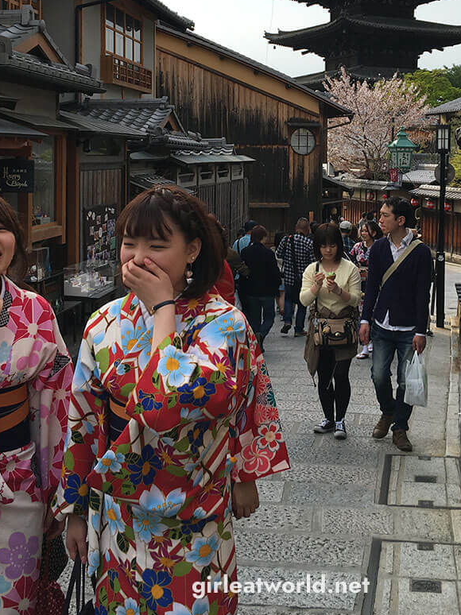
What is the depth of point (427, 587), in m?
4.039
